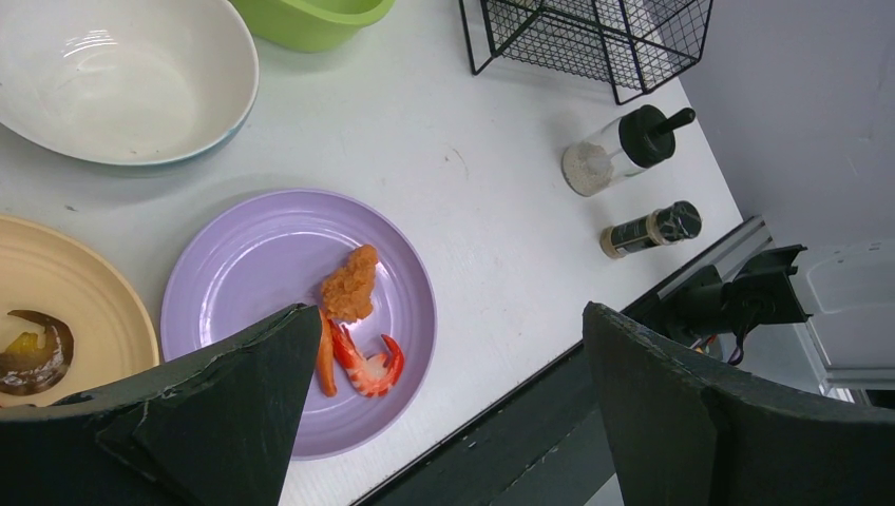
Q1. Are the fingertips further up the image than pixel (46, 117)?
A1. no

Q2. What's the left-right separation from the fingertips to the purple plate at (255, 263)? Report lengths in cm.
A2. 14.6 centimetres left

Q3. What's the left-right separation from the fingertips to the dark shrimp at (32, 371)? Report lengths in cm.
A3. 24.1 centimetres left

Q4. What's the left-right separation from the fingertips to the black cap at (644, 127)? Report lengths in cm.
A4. 18.8 centimetres right

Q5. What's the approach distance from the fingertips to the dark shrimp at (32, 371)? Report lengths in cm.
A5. 3.4 centimetres

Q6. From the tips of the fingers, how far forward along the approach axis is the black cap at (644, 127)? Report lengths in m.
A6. 0.308 metres

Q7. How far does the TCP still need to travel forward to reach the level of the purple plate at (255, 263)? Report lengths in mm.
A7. 131 millimetres

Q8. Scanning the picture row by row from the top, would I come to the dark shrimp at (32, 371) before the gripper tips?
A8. no

